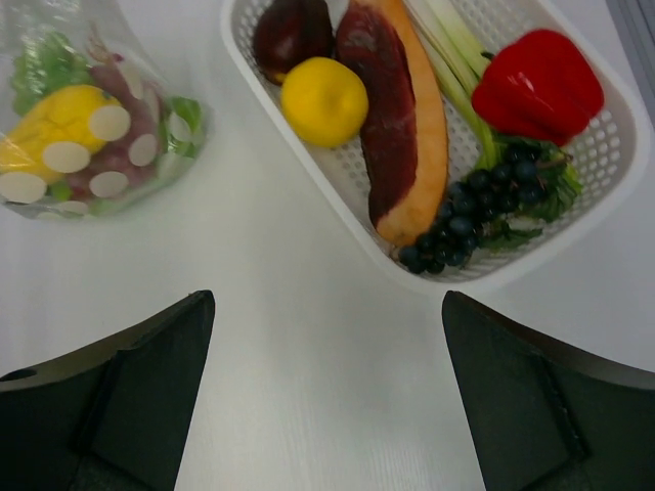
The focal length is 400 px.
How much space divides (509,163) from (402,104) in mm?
113

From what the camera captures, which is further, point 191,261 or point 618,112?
point 191,261

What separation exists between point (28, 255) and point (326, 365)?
1.113ft

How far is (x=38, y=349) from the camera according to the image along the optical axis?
15.83 inches

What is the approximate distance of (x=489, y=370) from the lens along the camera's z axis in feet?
0.353

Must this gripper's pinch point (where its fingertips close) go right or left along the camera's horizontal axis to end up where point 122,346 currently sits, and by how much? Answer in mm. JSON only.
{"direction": "left", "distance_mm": 47}

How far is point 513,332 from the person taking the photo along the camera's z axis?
102mm

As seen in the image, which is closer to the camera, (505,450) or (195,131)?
(505,450)

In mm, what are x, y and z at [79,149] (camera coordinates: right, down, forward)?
(-191, -76, 300)

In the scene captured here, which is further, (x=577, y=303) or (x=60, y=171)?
(x=577, y=303)

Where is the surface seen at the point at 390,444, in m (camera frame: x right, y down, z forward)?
(0.053, 0.174, 0.357)

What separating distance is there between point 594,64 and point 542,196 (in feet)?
0.358

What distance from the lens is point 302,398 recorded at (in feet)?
1.217

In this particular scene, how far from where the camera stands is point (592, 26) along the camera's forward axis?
412 mm

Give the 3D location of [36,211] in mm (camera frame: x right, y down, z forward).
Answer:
(-262, -34, 352)

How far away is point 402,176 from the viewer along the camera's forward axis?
1.209 ft

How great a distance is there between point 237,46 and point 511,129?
24.7cm

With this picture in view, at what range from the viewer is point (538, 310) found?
14.39 inches

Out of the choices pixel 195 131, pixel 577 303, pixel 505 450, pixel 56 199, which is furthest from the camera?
pixel 195 131

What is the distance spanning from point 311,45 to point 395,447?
371 millimetres

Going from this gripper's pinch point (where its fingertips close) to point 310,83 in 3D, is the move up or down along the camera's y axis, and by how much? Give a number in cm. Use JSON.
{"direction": "up", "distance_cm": 15.7}

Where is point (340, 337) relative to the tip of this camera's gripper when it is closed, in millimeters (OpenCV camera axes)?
(10, 63, 228)

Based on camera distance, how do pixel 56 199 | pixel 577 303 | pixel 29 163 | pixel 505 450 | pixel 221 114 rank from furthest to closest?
pixel 221 114
pixel 577 303
pixel 56 199
pixel 29 163
pixel 505 450

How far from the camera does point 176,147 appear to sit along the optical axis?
370 millimetres

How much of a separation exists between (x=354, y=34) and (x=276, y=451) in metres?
0.398

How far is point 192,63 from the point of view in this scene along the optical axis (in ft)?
1.469

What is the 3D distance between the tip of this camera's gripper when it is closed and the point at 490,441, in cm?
6.9
